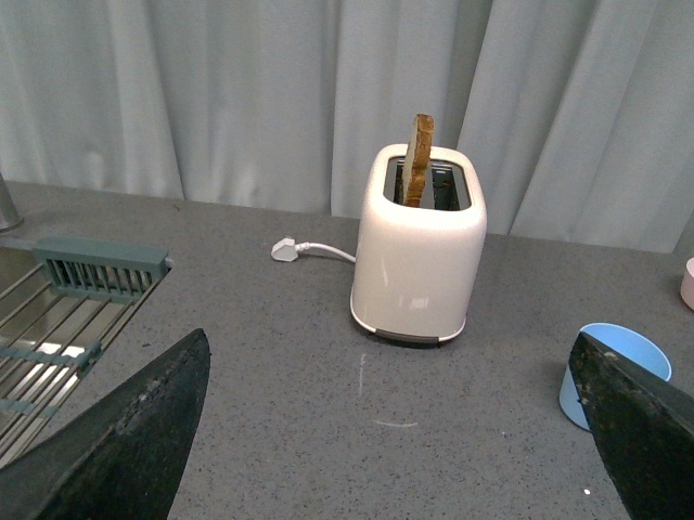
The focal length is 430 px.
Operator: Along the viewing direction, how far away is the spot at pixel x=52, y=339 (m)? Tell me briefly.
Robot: The distance from the camera to the spot at pixel x=52, y=339 is 0.552 metres.
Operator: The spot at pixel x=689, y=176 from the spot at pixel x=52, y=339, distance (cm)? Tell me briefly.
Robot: Straight-line distance, the spot at pixel x=689, y=176 to the spot at pixel x=52, y=339: 91.9 centimetres.
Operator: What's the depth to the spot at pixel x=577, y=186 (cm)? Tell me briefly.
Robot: Looking through the camera, the spot at pixel x=577, y=186 is about 65.5 centimetres away.
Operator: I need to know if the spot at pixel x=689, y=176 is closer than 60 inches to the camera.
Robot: yes
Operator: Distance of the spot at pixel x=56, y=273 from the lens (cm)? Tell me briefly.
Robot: Along the camera's viewing axis, the spot at pixel x=56, y=273 is 64.9 centimetres out.
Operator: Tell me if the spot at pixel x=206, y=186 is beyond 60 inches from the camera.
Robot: no
